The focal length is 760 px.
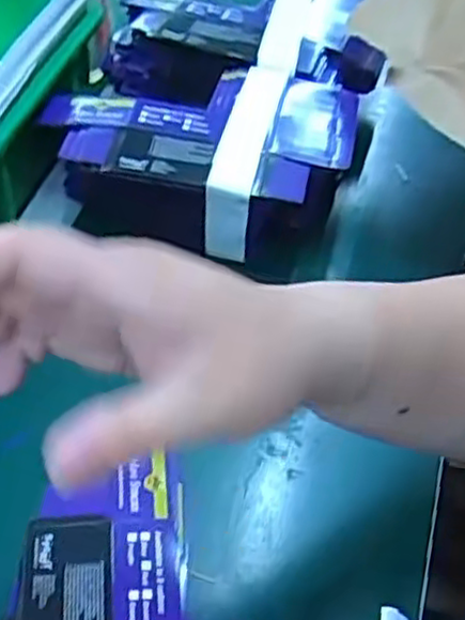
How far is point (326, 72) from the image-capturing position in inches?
25.54

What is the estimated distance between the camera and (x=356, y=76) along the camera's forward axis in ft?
2.191

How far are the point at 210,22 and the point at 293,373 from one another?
0.466m

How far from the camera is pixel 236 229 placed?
0.543 m

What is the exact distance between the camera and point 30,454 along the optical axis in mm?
431

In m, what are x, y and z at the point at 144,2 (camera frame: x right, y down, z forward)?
(-0.073, -0.244, 0.683)

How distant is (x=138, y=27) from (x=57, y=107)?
0.453ft

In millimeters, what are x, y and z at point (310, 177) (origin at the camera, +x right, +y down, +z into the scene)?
(53, -85, 549)

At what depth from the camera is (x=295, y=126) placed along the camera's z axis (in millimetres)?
578

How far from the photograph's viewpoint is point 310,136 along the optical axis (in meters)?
0.577

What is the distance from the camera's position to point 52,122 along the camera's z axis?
0.575 m

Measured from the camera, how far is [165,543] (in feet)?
1.189

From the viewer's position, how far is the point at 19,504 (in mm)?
428

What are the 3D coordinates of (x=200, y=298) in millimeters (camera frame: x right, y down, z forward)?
(-11, -2, 250)
